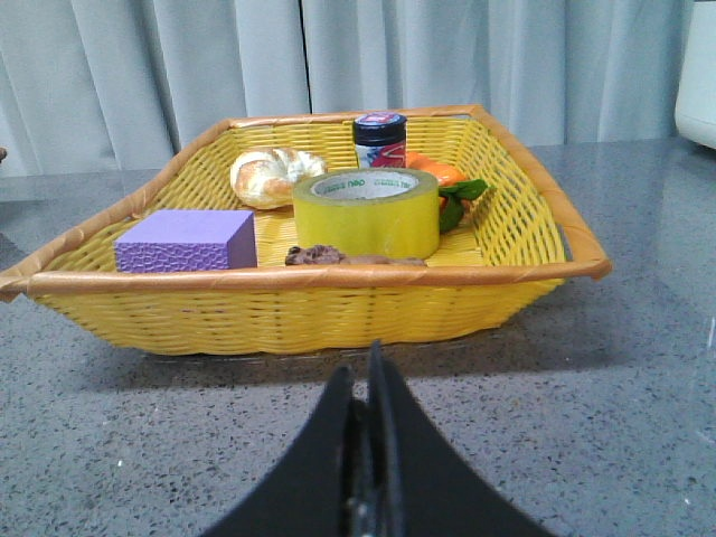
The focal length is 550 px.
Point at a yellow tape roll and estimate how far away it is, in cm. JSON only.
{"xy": [367, 210], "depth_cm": 36.7}
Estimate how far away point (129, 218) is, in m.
0.39
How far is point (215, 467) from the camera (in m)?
0.24
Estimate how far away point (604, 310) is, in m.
0.33
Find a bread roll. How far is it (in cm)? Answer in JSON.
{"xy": [272, 175], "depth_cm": 50.0}
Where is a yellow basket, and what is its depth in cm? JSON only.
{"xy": [336, 301], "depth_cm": 26.3}
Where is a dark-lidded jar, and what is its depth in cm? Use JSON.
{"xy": [379, 139], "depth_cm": 47.9}
